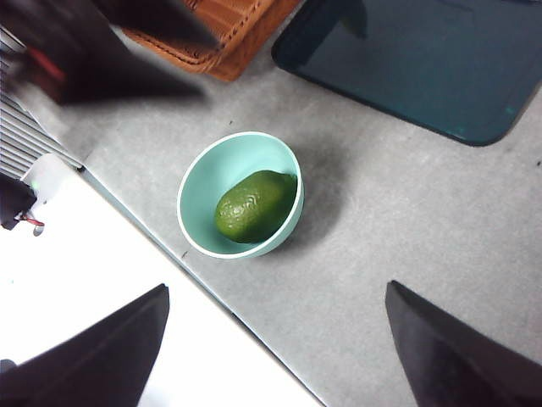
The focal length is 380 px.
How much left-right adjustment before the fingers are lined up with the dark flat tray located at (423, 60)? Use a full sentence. With respect to the gripper tips, the lateral displacement of the dark flat tray is 14.1cm to the right.
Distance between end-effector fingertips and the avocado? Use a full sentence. From the fingertips, the distance to the avocado comes to 20.4cm.
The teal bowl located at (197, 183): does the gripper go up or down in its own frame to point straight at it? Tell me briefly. It's down.
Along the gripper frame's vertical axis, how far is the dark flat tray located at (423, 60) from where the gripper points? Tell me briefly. The gripper should go 6.6cm up.
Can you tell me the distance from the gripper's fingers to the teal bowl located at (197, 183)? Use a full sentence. The teal bowl is located 25.7cm from the end effector's fingertips.
